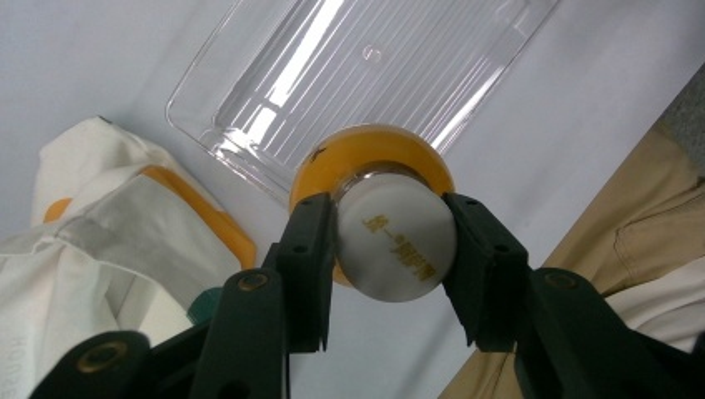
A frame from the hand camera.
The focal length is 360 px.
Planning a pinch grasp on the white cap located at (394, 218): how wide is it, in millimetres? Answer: Best guess: 29 mm.
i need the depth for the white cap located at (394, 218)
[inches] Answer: 3.5 in, roughly.
